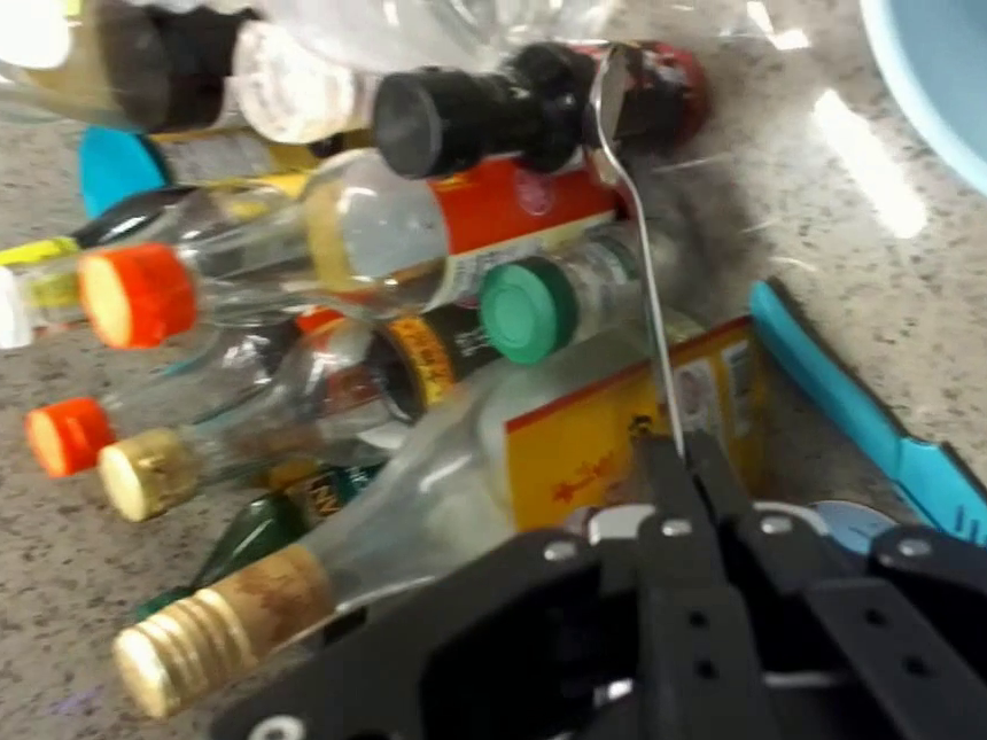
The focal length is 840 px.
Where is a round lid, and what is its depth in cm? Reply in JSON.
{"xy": [529, 302], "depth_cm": 32.7}
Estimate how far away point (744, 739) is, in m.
0.076
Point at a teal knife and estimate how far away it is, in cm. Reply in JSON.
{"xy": [922, 466], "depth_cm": 35.7}
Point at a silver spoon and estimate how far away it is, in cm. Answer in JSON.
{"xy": [611, 78], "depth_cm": 32.0}
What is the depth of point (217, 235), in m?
0.298
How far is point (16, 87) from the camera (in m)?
0.371
